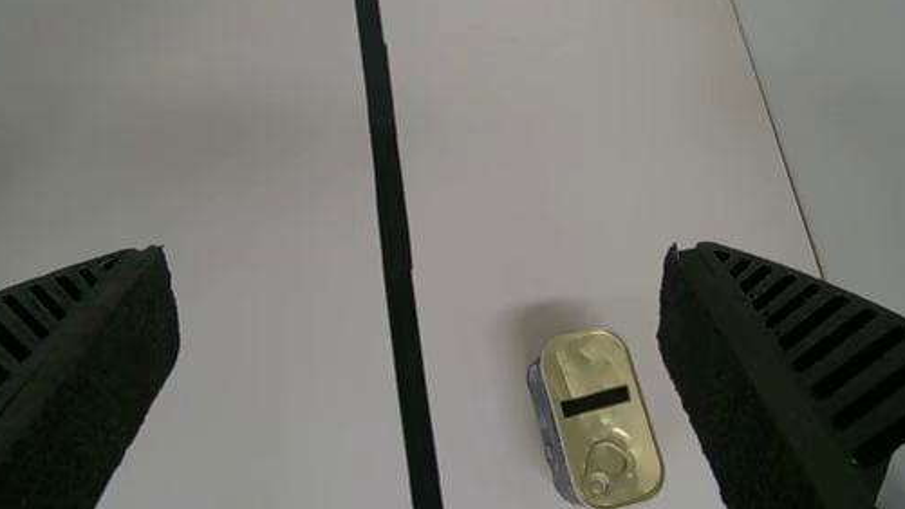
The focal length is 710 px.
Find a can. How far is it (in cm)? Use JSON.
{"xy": [598, 437], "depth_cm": 40.7}
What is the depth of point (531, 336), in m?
0.469
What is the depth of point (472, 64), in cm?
54.1
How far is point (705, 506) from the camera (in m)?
0.447
